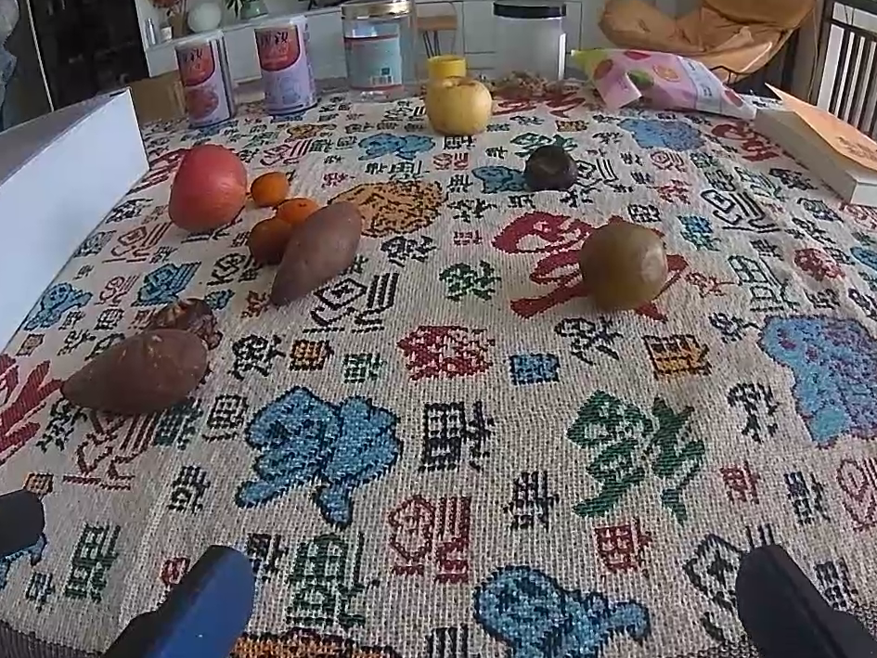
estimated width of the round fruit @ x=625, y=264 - 4.7 cm
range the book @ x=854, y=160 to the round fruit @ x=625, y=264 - 33.3 cm
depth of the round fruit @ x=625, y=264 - 28.1 cm
